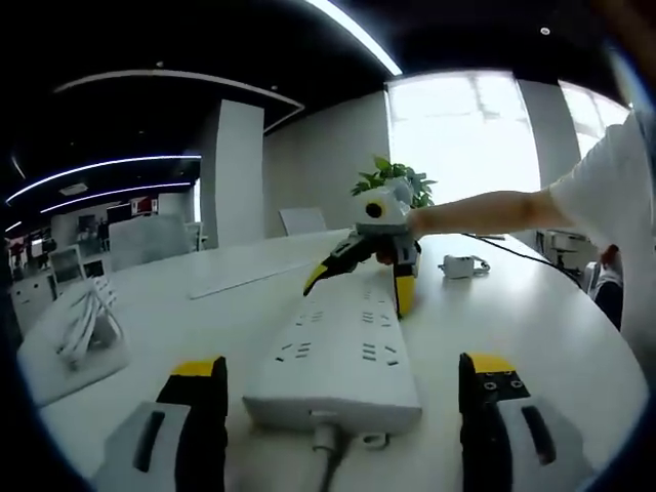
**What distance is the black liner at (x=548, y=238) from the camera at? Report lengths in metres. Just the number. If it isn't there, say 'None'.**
None

**Find the long white power strip. Give the pixel, then the depth in metres. If it isn't there, say 'None'.**
(x=343, y=359), 0.11m

**whats closer to the camera the surface at (x=187, y=158) or the surface at (x=211, y=224)**
surface at (x=211, y=224)

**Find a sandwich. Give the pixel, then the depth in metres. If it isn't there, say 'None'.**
None

**Is the separation between the small white charger at (x=458, y=268) and the camera under 0.5m? If it isn't there, say 'None'.**
Yes

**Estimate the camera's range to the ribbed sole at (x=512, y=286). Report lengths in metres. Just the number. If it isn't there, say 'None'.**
None

